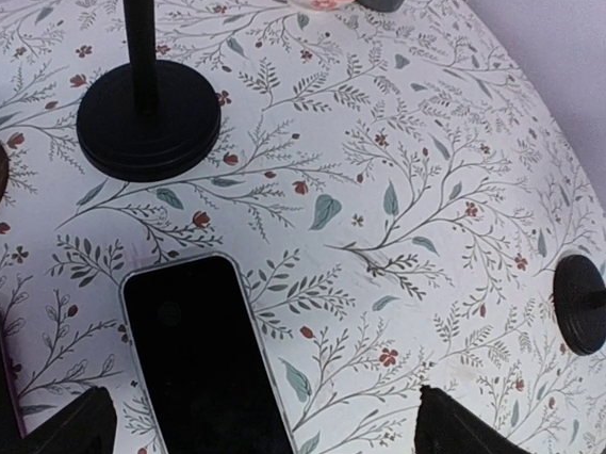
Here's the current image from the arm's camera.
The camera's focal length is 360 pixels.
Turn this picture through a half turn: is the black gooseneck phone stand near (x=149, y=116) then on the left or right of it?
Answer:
Right
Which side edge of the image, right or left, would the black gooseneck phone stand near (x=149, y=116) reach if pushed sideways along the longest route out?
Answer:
Right
